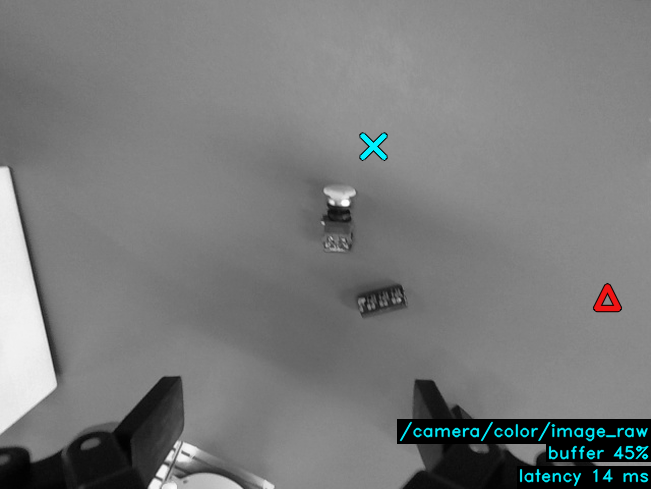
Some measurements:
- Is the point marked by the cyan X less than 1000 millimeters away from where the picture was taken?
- Yes
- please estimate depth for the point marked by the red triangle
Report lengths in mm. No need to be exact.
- 502 millimeters.
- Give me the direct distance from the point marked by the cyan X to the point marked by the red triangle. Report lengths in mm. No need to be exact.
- The distance is about 359 millimeters.
